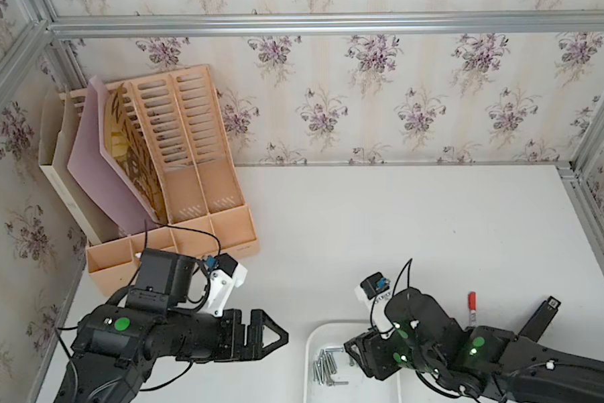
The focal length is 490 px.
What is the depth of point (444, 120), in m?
1.178
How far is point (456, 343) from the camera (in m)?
0.637
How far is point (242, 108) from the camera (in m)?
1.155
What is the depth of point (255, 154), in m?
1.247
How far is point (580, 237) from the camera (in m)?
1.105
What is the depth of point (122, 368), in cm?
48.1
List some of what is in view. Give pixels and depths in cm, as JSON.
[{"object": "black rectangular object", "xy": [541, 318], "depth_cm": 97.5}, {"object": "patterned brown book", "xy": [127, 146], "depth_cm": 99.4}, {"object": "purple folder", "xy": [102, 184], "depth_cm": 84.9}, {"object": "beige folder", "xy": [57, 140], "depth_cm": 84.2}]
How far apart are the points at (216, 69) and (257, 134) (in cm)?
18.7
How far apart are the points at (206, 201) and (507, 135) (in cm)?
75.5
